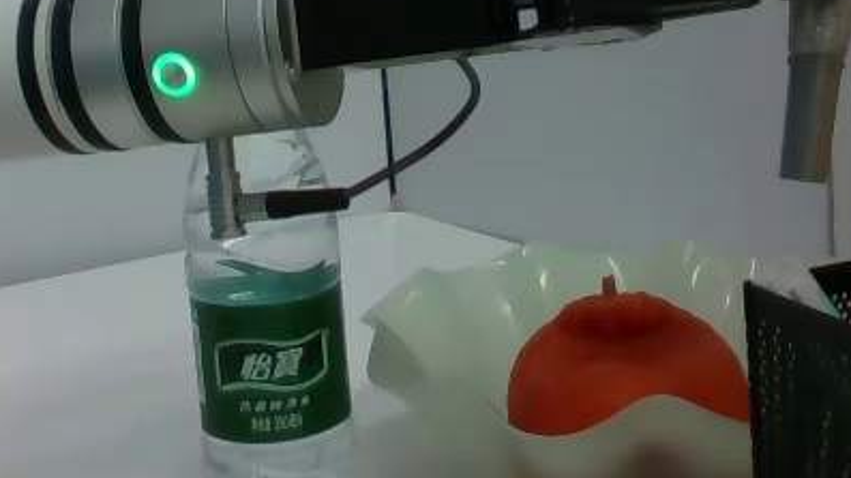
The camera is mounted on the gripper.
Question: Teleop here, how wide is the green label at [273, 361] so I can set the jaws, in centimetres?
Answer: 5.7 centimetres

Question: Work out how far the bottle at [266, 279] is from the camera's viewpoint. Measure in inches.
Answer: 19.0 inches

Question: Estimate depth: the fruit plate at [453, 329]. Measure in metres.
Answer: 0.575 metres

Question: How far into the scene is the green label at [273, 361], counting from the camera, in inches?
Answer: 19.0 inches

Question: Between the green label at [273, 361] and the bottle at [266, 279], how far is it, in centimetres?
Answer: 3.1 centimetres

